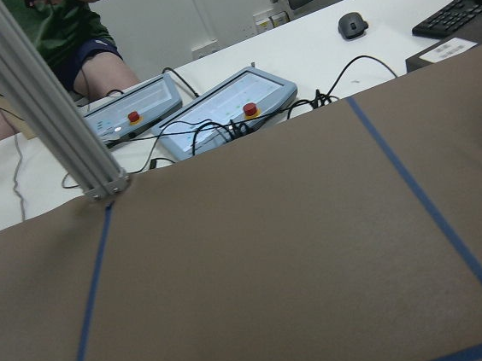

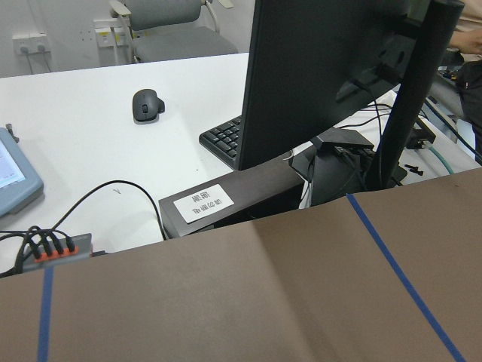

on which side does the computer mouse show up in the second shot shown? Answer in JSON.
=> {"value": "left"}
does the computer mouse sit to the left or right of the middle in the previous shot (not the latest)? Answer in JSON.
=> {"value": "right"}
